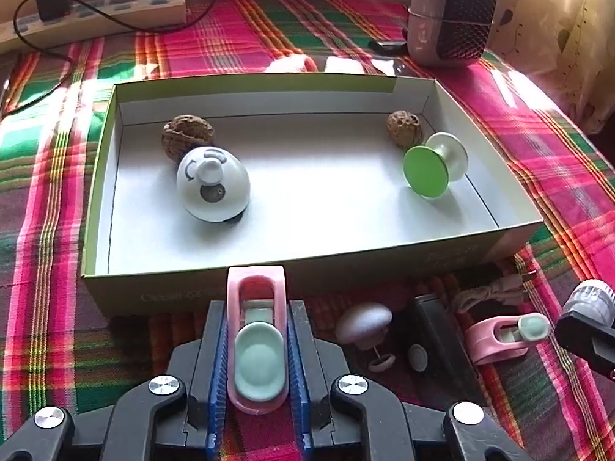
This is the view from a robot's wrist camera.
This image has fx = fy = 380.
Would a student be correct in claiming the camera is closer to the white power strip than to the white round knob-topped toy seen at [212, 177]?
no
Suppose the white round knob-topped toy gets nudged to the left in the picture; would it end up more centred?
no
If this photo were cropped to just its left half, would most of the white power strip survive the crop?
yes
Is the white round knob-topped toy's pixel x-coordinate greater than half the image width?
no
Suppose one were moved onto the camera's line of sight to the other, both keeping their distances. Which of the white round knob-topped toy or the white power strip would be blocked?
the white power strip
